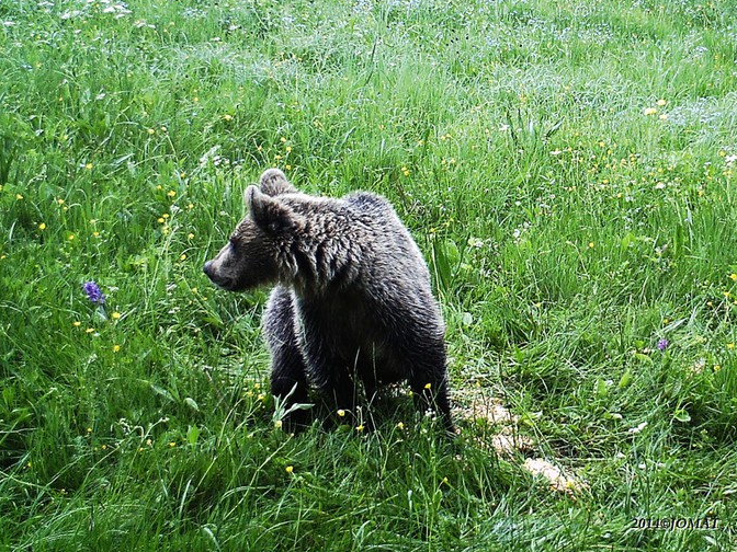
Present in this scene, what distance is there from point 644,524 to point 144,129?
3.99 metres

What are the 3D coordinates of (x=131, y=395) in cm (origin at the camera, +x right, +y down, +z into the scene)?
(-98, 49, 346)

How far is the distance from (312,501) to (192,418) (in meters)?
0.68

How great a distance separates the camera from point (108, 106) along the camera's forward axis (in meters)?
5.56

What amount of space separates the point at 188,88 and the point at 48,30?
1.25 m

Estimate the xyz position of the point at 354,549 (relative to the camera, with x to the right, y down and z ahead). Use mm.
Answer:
(-46, 911, 2798)

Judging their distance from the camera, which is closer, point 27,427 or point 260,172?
point 27,427

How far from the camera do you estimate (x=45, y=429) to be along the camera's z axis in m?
3.16

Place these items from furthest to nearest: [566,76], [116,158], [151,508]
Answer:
[566,76] → [116,158] → [151,508]

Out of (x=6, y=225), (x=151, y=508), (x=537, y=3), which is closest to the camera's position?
(x=151, y=508)

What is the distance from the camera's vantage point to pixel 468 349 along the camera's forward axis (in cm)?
429

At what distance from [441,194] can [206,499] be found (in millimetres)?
2835

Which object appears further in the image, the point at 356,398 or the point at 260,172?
the point at 260,172

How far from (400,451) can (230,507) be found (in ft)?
2.33

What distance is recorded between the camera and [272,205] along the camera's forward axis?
362 centimetres

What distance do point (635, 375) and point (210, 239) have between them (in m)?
2.37

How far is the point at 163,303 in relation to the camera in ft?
13.9

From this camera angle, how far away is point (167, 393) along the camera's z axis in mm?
3476

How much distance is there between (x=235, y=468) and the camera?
310 centimetres

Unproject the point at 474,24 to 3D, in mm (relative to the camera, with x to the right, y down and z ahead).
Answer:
(1030, -2450, 8167)

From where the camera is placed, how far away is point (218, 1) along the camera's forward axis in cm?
784

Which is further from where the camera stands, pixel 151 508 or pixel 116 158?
pixel 116 158

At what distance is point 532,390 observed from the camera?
159 inches
